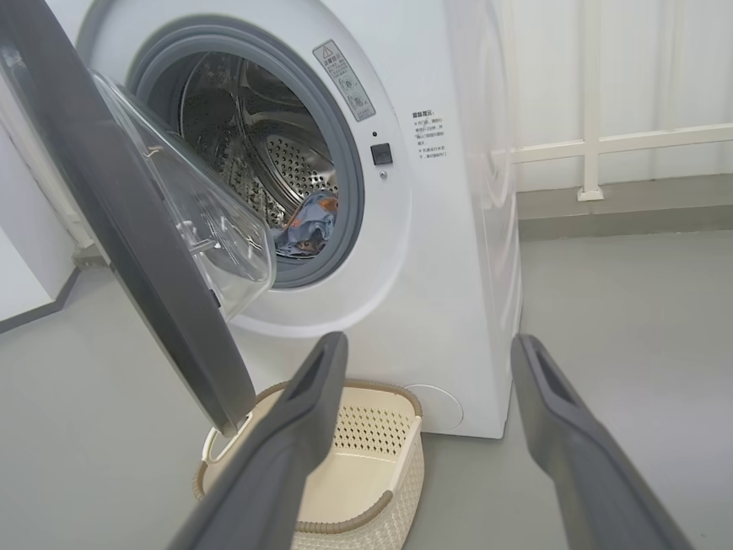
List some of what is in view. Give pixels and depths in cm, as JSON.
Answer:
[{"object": "white railing", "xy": [721, 131], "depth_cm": 105.7}]

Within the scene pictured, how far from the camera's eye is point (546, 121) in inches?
49.45

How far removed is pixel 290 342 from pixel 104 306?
135.7cm

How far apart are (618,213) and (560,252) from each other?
0.198m

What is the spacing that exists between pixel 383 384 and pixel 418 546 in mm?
229

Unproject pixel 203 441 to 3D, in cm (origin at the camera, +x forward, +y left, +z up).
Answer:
(83.1, 32.5, -33.2)

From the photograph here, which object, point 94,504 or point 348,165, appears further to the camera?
point 94,504

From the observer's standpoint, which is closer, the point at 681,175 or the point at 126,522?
the point at 126,522

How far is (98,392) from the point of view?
1.122 m

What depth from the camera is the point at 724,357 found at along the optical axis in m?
0.653

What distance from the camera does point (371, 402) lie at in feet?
2.108

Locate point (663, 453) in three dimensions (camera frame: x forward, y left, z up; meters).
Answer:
(0.533, -0.432, -0.260)

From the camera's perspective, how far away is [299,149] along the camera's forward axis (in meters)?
0.915

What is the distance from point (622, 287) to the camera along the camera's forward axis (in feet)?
3.041

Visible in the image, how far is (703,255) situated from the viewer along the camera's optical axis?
3.113ft

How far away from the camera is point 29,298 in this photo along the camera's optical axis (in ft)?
5.925

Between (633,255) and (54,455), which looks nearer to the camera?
(54,455)

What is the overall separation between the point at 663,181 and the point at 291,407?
153.1 cm
